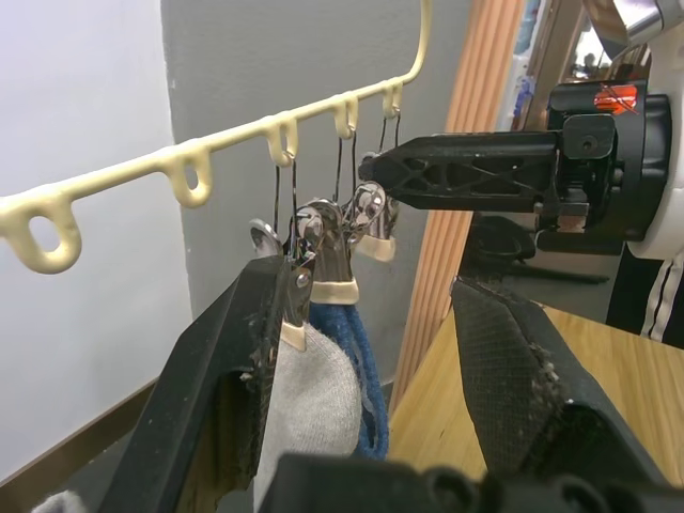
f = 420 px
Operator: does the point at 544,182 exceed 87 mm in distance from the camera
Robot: Yes.
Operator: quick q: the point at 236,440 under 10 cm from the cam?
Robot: Yes.
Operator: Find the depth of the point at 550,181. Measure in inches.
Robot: About 5.3 in from the camera.
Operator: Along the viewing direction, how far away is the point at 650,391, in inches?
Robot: Close to 17.9 in.
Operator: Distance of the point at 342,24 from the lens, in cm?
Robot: Close to 54.7 cm.
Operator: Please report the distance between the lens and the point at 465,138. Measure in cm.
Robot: About 14.6 cm from the camera.
